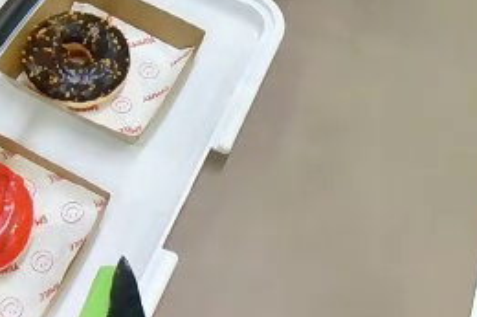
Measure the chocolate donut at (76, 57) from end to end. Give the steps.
Real span ≈ 9.3 cm
Edge pixels: (30, 34), (124, 81)
Span in pixels = √((124 - 30)² + (81 - 34)²) = 105 px
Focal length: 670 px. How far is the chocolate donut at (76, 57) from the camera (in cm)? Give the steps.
Distance = focal length · real span / span in pixels = 670 · 9.3 / 105 = 59.3 cm
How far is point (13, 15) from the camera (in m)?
0.363
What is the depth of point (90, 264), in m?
0.476
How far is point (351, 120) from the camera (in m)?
0.619
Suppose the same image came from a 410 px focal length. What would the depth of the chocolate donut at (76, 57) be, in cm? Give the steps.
Distance = focal length · real span / span in pixels = 410 · 9.3 / 105 = 36.3 cm
